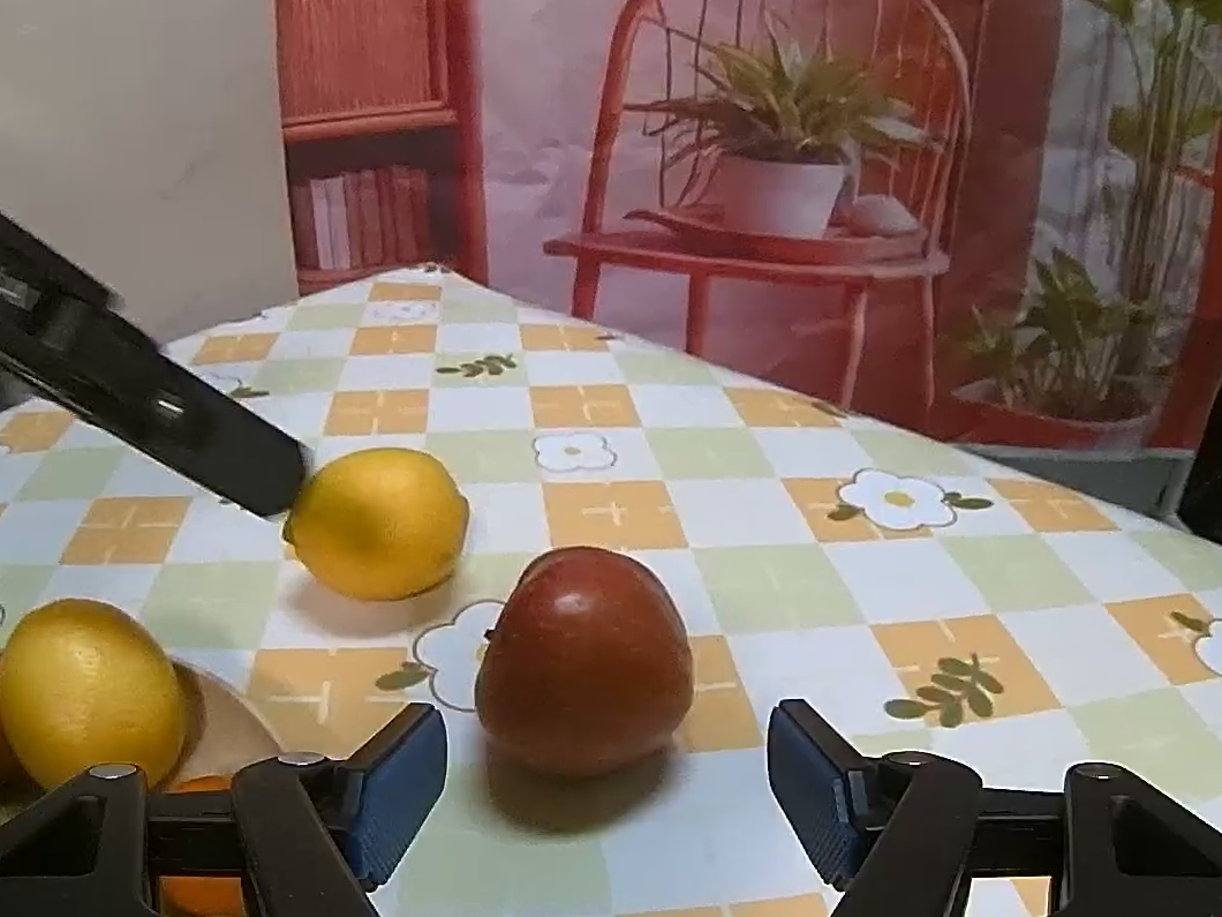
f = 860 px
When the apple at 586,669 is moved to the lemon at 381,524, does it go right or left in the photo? Left
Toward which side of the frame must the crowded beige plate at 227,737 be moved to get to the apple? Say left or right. Right
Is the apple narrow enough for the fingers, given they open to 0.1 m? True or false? True
